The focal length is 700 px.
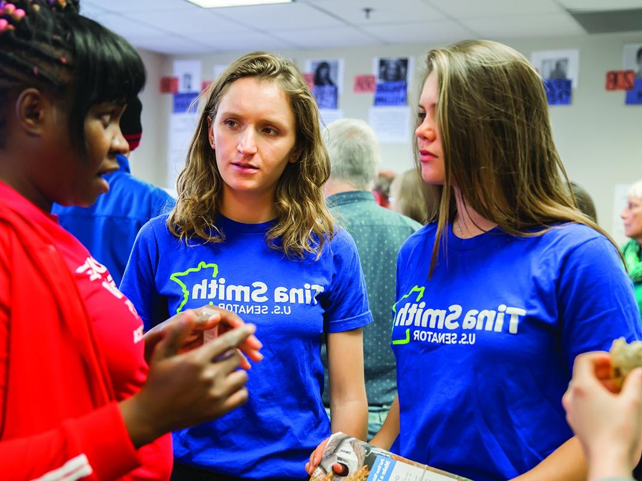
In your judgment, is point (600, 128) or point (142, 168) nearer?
point (600, 128)

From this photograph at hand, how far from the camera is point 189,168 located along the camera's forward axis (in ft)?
5.65

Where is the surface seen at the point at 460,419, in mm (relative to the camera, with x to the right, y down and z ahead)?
(243, 313, 1214)

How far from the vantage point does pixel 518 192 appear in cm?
126

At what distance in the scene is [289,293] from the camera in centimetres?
151

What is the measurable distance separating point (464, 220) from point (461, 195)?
0.08m

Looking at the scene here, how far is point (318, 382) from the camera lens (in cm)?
157

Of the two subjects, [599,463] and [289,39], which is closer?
[599,463]

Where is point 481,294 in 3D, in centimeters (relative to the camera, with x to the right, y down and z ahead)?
(28, 10, 123)

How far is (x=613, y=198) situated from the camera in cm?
536

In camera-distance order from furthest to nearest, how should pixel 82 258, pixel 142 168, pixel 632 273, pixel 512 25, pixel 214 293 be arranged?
pixel 142 168
pixel 512 25
pixel 632 273
pixel 214 293
pixel 82 258

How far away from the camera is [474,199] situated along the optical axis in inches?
50.3

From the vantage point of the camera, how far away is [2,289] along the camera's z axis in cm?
82

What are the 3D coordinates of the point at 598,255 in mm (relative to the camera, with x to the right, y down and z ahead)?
(459, 25, 1146)

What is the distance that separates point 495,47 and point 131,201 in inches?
54.8

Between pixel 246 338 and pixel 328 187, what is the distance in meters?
1.74

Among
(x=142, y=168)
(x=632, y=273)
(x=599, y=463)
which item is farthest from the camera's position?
(x=142, y=168)

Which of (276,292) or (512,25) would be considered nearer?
(276,292)

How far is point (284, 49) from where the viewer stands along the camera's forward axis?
628 centimetres

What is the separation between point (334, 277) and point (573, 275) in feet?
1.91

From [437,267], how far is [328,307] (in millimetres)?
319

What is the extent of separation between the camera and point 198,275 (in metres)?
1.52

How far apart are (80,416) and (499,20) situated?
4.67 m
